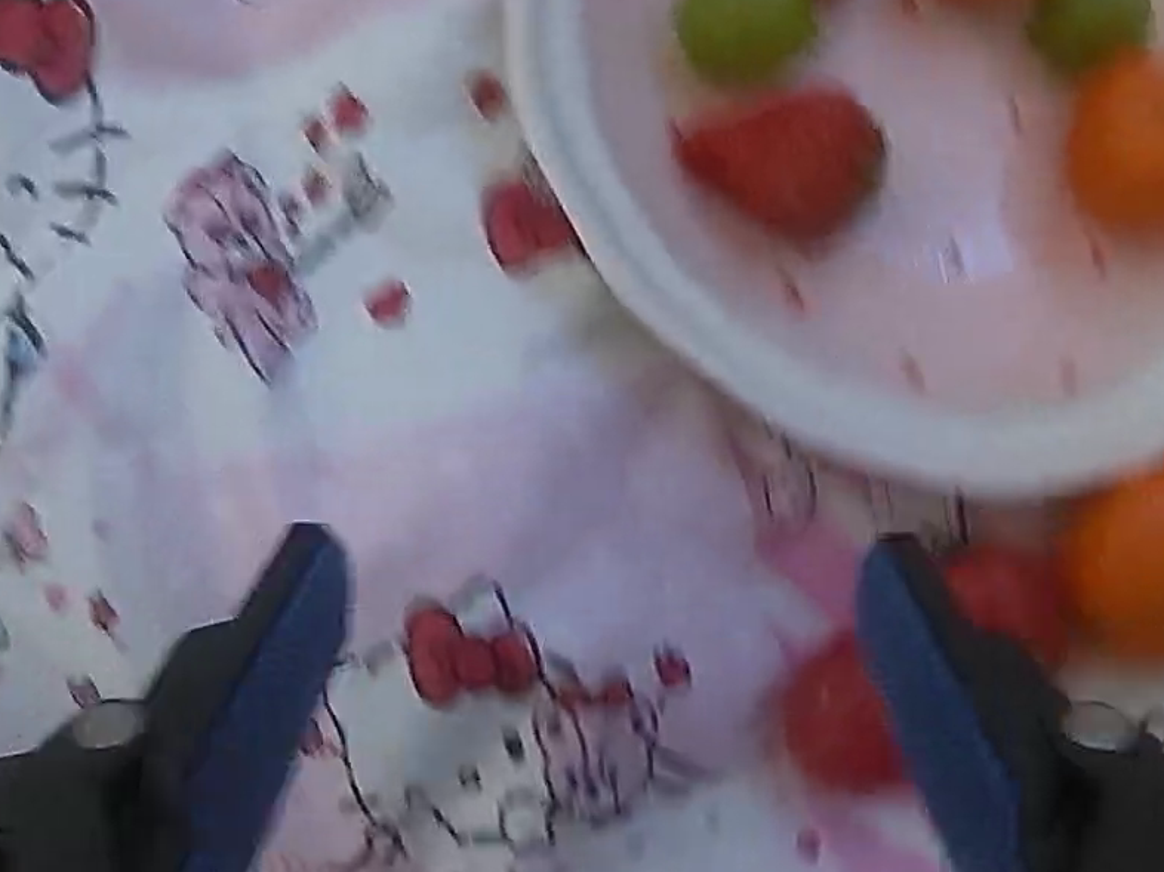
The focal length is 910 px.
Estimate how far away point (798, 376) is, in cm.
16.6
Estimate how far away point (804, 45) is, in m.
0.190
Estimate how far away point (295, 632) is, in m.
0.093
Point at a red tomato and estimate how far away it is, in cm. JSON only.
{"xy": [835, 726], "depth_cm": 14.7}
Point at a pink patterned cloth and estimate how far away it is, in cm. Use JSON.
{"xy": [62, 144], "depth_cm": 18.1}
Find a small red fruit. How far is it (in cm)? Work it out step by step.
Location: (795, 163)
Endpoints: (709, 191), (885, 143)
Size in the image = sqrt((885 - 709)^2 + (191 - 143)^2) = 182 px
Real size ≈ 3.8 cm
Distance = focal length * real size / size in the image = 910 * 3.8 / 182 = 19.0 cm
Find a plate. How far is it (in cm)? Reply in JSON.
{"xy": [984, 344], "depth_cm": 18.8}
